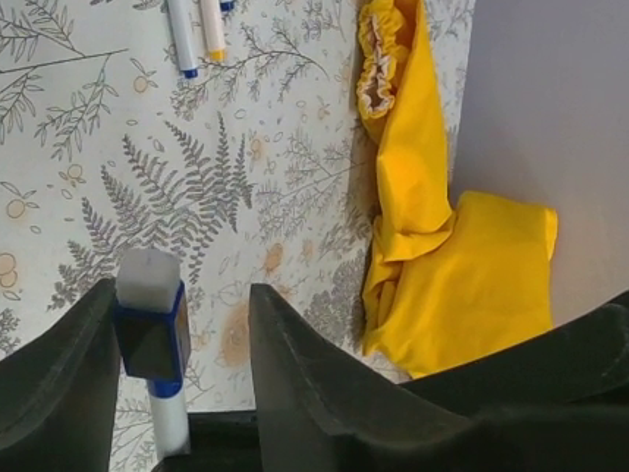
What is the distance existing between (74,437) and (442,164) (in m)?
0.506

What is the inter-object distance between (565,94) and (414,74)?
27.2 centimetres

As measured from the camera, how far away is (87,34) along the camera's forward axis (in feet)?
0.858

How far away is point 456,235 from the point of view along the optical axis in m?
0.610

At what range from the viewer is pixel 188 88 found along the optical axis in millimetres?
325

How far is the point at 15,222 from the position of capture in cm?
24.9

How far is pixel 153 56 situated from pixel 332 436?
27.1 cm

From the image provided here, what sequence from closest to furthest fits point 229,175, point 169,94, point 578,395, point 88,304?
1. point 88,304
2. point 578,395
3. point 169,94
4. point 229,175

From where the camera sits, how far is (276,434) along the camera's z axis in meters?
0.099

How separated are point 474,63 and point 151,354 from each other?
2.206 ft

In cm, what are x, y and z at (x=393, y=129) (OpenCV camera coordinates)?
(5.7, -8.0, 49.1)

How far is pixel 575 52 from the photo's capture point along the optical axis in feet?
2.240

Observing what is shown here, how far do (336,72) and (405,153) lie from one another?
92 millimetres

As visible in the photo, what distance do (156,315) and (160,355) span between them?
0.041 feet

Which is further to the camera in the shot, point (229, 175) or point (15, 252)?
point (229, 175)

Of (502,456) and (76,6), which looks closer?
(502,456)

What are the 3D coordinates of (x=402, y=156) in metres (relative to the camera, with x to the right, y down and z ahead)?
(0.065, -0.062, 0.506)

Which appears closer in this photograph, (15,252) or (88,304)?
(88,304)

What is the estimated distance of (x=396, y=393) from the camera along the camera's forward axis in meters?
0.087

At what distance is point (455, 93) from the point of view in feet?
2.206

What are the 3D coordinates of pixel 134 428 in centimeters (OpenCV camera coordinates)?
(-10.2, 10.9, 34.6)

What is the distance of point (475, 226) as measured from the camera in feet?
2.072

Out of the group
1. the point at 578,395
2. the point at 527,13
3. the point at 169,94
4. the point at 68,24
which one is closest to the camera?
the point at 578,395
